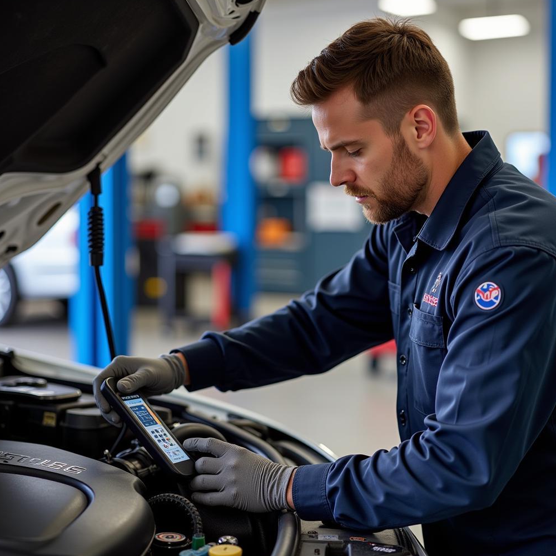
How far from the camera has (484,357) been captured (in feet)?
3.21

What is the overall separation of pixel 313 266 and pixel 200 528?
7.43 meters

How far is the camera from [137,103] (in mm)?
1368

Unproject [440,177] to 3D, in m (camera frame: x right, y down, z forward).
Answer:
(0.28, -0.18, 1.29)

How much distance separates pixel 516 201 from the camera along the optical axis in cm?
116

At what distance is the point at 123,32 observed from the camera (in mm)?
1170

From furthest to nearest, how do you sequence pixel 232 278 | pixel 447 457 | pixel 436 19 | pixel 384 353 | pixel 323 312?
pixel 436 19
pixel 232 278
pixel 384 353
pixel 323 312
pixel 447 457

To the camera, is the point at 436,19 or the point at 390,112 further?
the point at 436,19

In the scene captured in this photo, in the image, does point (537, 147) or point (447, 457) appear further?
point (537, 147)

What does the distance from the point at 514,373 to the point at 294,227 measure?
26.5 ft

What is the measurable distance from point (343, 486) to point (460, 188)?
0.54 m

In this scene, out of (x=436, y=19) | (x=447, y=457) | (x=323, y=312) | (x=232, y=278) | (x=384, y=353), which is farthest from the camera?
(x=436, y=19)

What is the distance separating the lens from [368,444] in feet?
11.3

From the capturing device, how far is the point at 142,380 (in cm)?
135

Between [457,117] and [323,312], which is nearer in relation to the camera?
[457,117]

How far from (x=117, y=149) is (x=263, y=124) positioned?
7.41m

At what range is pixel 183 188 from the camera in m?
9.46

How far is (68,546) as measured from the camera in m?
0.83

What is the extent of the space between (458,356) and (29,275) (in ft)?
17.3

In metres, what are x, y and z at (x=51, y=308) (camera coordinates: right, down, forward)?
(-2.19, 0.29, 7.13)

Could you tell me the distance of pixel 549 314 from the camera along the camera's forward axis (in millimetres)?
1005

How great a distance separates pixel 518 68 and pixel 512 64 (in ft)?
0.31

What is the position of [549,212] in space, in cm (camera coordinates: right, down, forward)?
(42, -10, 113)
